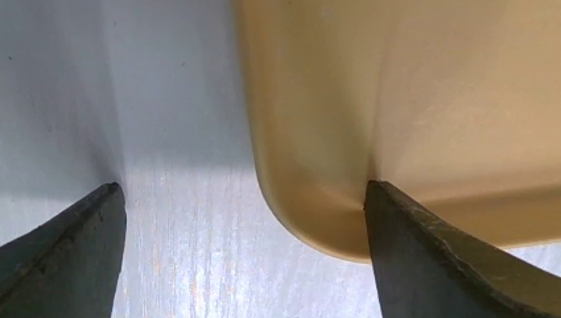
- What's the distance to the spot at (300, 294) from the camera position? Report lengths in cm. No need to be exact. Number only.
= 18
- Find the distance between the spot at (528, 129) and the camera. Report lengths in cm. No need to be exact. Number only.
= 15
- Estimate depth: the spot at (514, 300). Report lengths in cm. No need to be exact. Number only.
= 8
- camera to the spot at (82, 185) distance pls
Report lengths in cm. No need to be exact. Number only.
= 15
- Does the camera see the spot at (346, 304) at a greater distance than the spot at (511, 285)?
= yep
